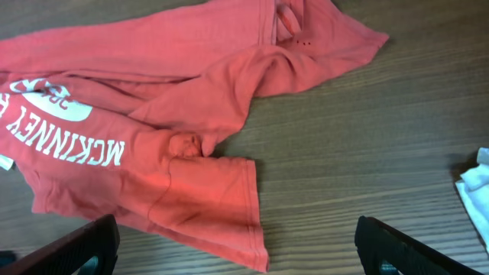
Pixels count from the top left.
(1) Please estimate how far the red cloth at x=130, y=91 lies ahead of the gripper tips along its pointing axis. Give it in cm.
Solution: 25.6 centimetres.
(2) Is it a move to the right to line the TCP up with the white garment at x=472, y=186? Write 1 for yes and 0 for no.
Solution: 1
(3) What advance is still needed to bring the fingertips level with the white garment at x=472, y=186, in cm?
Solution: 13.2 centimetres.
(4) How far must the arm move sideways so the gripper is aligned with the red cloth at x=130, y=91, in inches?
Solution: 6.0 inches left.
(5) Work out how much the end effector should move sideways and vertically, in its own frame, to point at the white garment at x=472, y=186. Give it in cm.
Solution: 22.9 centimetres right; 7.6 centimetres down.
